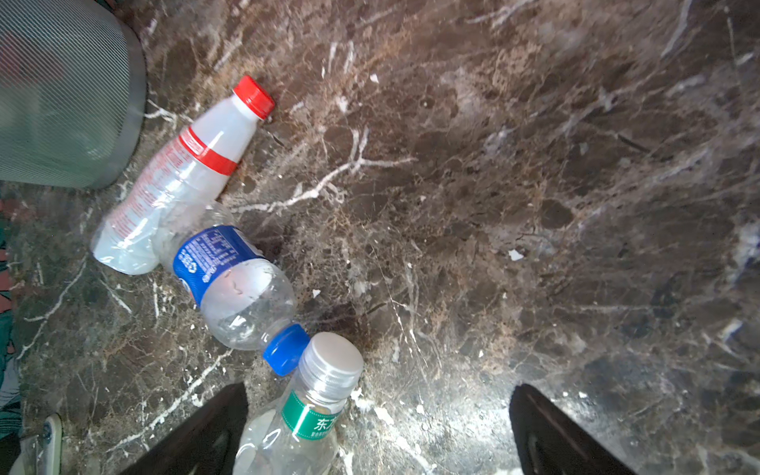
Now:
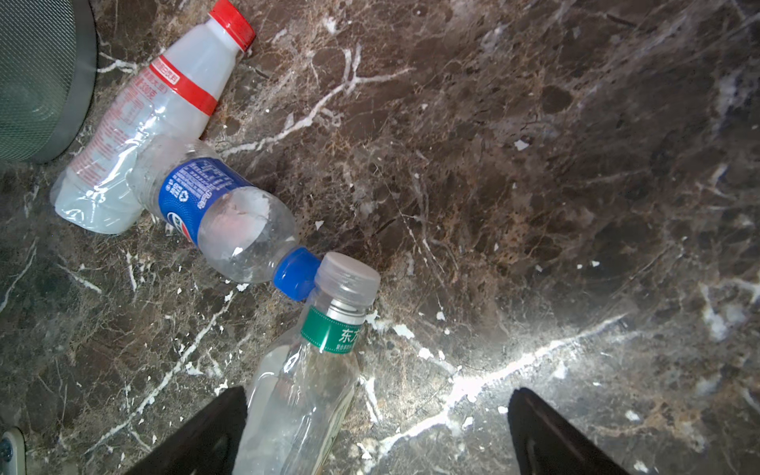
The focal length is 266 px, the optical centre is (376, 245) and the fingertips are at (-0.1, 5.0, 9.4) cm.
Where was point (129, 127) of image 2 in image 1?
[157, 191]
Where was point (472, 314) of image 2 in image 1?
[451, 415]
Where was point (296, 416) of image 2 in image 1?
out of view
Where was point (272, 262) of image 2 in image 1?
[266, 334]
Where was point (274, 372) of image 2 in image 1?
[254, 444]
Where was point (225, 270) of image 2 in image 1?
[221, 337]
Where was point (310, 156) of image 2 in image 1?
[314, 226]
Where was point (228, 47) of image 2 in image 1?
[248, 118]
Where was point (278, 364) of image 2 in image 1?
[259, 437]
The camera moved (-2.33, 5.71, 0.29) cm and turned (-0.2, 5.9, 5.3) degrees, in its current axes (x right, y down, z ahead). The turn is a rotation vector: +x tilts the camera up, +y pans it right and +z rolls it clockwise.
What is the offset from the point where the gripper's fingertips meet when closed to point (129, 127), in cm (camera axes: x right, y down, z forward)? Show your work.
In image 1: (157, 191)
Lens distortion: small
With the camera's turn undone = (157, 191) rotated by (0.2, -5.9, -5.3) degrees = (102, 208)
Disparity in y = 208 - 127 = 81 px
Pixels from centre = 208 - 245 = -37 px
Depth = (focal length · move down - pixels from centre · move ahead) / disparity = (266 · 5.71 - (-37) · 0.29) / 81 = (1518.86 - (-10.73)) / 81 = 1529.59 / 81 = 18.9 cm
Right of the camera ≈ -17.6 cm
Down from the camera ≈ -7.9 cm
Offset = (right, down, depth) - fingertips = (-17.6, -7.9, 18.9) - (-0.1, 5.0, 9.4) = (-17.5, -12.9, 9.5) cm
Would the fingertips close on that exact spot? no
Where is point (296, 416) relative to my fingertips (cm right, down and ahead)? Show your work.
In image 1: out of view, so can't triangulate
Depth ≈ 15.0 cm
Right of the camera ≈ -4.5 cm
Down from the camera ≈ 9.0 cm
Offset = (right, down, depth) - fingertips = (-4.5, 9.0, 15.0) - (-0.1, 5.0, 9.4) = (-4.4, 4.0, 5.6) cm
Would the fingertips close on that exact spot? no
